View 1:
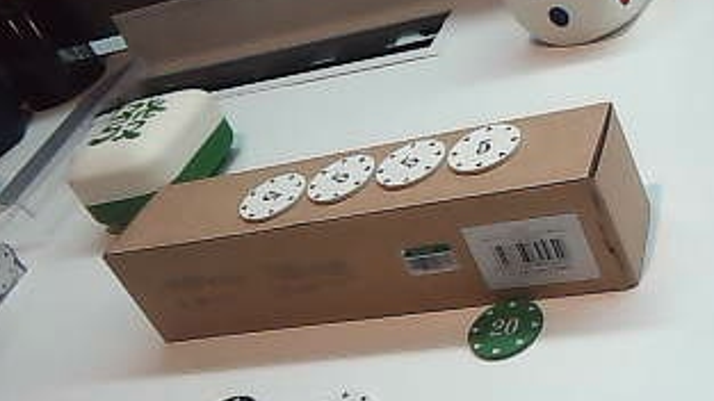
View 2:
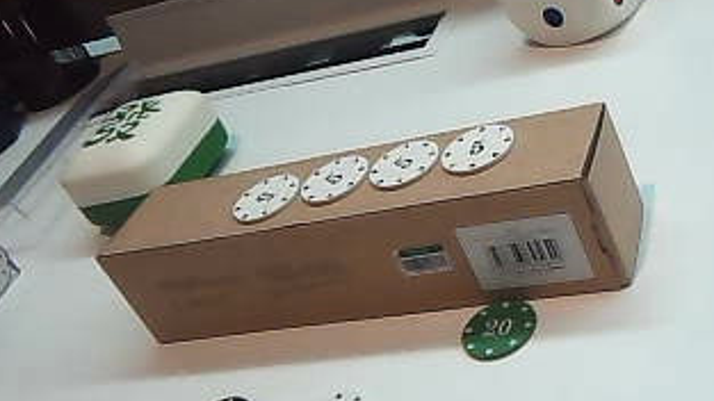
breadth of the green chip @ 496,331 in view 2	0.038 meters.
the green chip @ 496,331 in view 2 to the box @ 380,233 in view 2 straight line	0.076 meters.
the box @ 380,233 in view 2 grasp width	0.091 meters.
